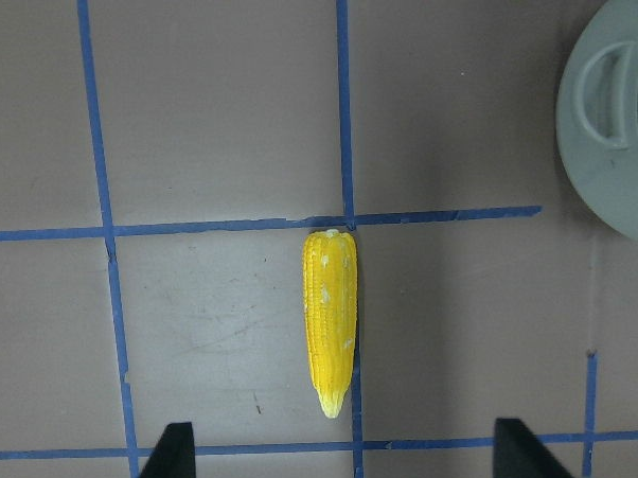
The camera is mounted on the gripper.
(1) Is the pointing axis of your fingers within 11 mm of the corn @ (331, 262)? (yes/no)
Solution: no
